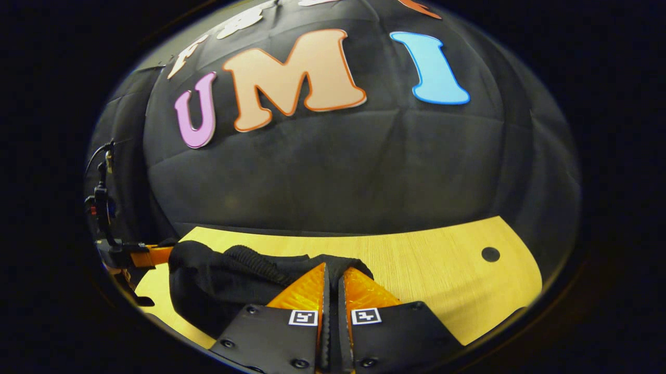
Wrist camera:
Check: the surface at (264, 124) nearer than 58 centimetres to camera? Yes or no?

yes

What's the distance to the surface at (303, 129) from the camera position?

approximately 36.7 centimetres

I need to know which of the surface at (283, 296) and the surface at (464, 162) is farther from the camera.

the surface at (464, 162)

What's the distance between the surface at (264, 124) and the surface at (464, 162)?

approximately 51.9 centimetres

Give the depth of the surface at (293, 173) relative to the camera.

approximately 42.2 centimetres

More than 90 centimetres between the camera and the surface at (295, 178)? Yes or no?

no

Kindly provide the distance between the surface at (283, 296) and the surface at (303, 129).

approximately 38.3 centimetres

How far away does the surface at (321, 74) sit from the point where this was shot?

approximately 29.0 centimetres

